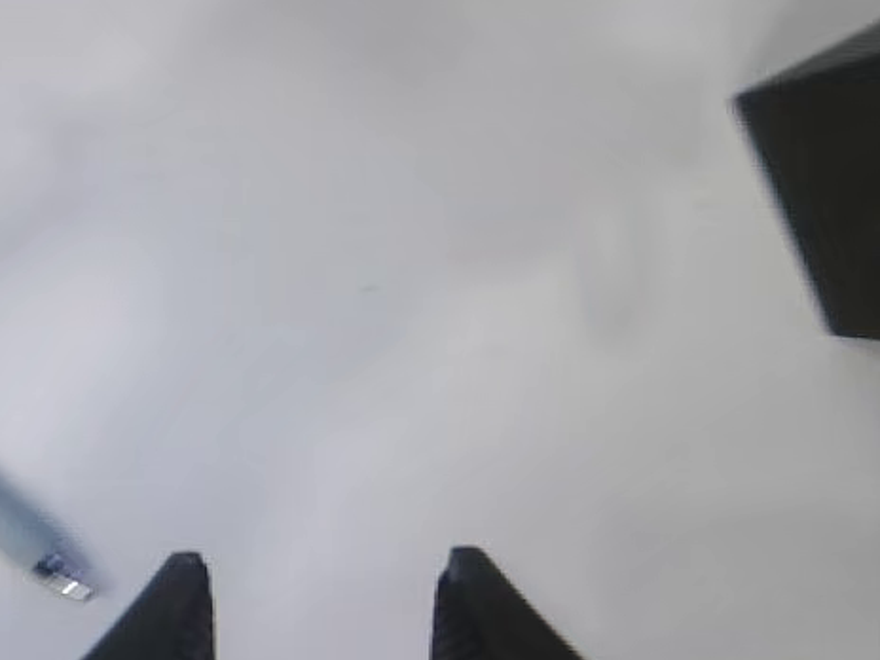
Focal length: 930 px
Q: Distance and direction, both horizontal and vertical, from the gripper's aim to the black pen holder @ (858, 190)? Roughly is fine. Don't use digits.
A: right five inches / up one inch
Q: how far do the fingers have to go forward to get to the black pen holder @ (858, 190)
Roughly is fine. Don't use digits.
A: four inches
